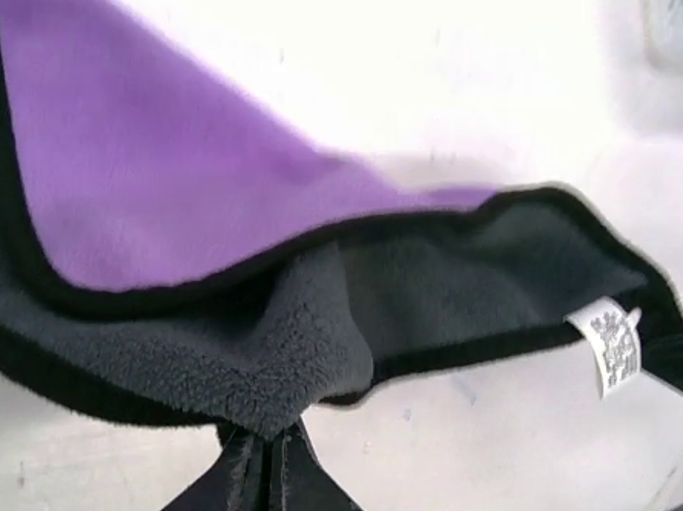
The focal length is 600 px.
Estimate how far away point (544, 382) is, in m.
0.389
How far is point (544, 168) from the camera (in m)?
0.375
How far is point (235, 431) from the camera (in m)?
0.128
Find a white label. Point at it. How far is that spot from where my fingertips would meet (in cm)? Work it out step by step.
Where the fingertips would meet: at (276, 421), depth ≈ 14.8 cm
White label: at (600, 321), depth ≈ 23.2 cm
Ahead = object depth - fingertip depth = 23.2 - 14.8 = 8.4 cm
Right of the fingertips ≈ 12.2 cm
Down from the fingertips ≈ -2.5 cm
Distance = √(ahead² + right² + down²) = √(8.4² + 12.2² + (-2.5)²) = 15.0 cm
